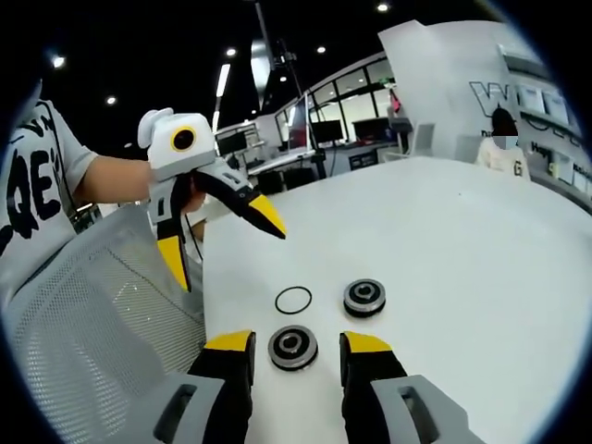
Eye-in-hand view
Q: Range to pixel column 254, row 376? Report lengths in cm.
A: around 14 cm
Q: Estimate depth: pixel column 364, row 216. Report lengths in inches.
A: around 14 in
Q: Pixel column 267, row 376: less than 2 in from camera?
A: no
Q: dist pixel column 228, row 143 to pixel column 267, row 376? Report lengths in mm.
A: around 3232 mm
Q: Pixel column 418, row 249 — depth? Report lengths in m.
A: around 0.23 m
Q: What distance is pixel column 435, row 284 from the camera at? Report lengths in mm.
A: around 172 mm
